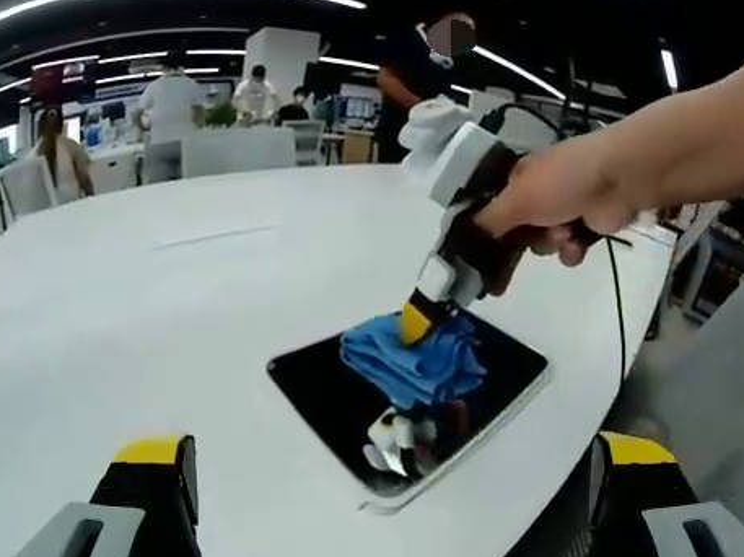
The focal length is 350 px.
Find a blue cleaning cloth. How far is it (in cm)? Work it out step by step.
Location: (437, 370)
Endpoints: (360, 373), (474, 342)
Size in the image = √((474 − 360)² + (373 − 342)²) = 118 px
True size ≈ 9.8 cm
Depth = focal length × true size ÷ size in the image = 350 × 9.8 ÷ 118 = 29.1 cm
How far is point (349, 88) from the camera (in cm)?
451.7
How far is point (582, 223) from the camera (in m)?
0.211
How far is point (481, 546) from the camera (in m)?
0.164
